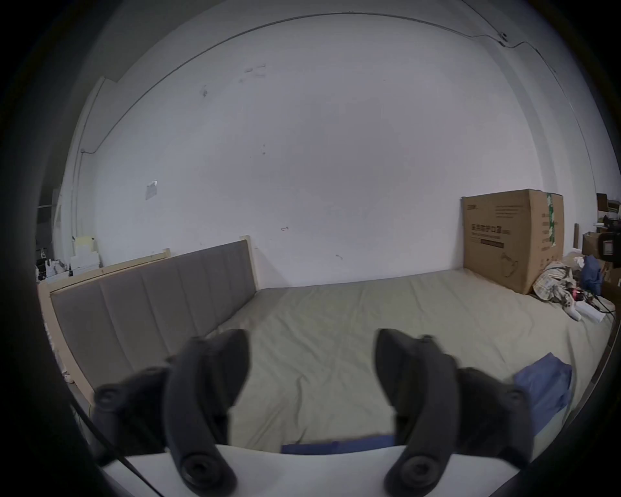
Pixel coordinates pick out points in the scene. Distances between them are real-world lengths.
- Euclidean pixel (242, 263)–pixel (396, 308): 0.877 metres
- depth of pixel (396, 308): 0.701 metres
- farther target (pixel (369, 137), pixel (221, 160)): pixel (221, 160)
